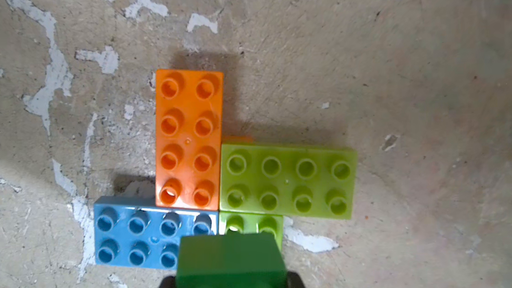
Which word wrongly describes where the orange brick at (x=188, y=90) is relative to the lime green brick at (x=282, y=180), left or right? right
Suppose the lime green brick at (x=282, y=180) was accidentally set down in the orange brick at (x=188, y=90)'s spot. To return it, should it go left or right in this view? right
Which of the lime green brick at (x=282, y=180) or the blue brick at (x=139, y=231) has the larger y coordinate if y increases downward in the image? the blue brick
